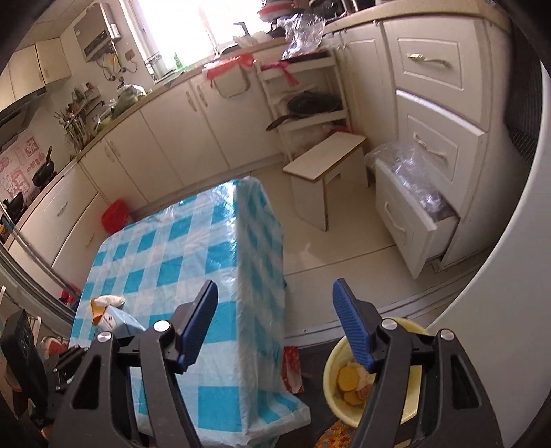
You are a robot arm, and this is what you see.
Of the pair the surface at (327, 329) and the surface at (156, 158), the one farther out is the surface at (156, 158).
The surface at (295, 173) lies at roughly 726mm from the camera.
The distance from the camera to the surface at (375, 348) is 66mm.
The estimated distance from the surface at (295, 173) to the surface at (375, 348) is 706mm.
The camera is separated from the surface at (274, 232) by 667mm.
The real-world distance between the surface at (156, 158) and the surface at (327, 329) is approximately 1368mm.
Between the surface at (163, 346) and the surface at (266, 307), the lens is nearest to the surface at (163, 346).
